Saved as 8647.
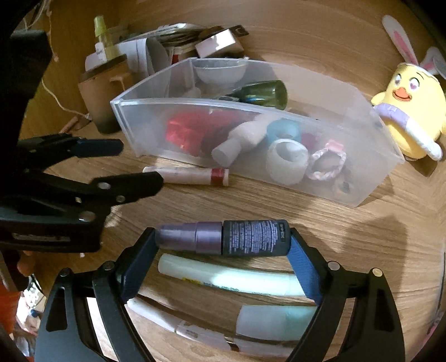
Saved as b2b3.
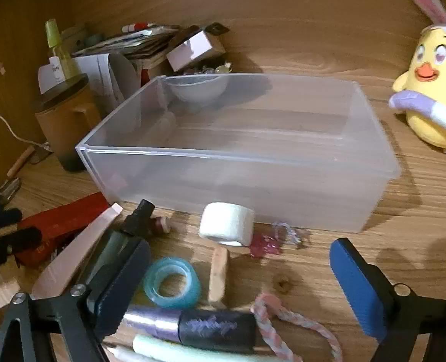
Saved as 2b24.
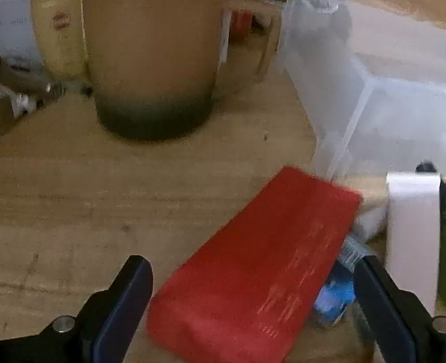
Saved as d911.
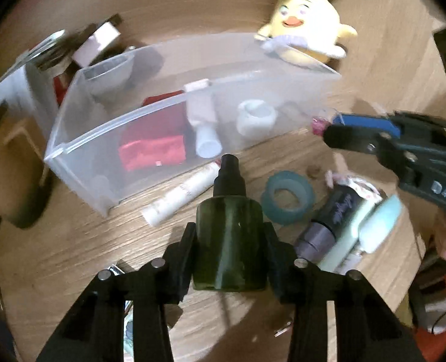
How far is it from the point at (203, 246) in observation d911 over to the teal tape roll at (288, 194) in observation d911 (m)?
0.090m

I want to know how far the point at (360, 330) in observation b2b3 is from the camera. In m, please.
0.116m

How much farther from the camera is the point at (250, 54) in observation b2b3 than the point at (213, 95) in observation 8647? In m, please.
0.099m

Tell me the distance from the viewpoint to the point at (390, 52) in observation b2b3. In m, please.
0.268m

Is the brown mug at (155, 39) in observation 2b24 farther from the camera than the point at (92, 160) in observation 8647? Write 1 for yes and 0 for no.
0

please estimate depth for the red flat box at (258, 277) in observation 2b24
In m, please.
0.125m

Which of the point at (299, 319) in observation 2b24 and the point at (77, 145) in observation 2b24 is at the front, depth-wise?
the point at (299, 319) in observation 2b24

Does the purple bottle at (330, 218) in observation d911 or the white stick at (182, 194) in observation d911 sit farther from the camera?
the white stick

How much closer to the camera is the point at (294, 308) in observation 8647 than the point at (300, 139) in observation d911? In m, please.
0.107m

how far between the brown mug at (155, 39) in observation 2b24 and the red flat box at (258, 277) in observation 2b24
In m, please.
0.125m

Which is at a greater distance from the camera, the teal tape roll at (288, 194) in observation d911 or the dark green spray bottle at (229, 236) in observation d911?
the teal tape roll

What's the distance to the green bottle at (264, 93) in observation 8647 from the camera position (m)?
0.189m

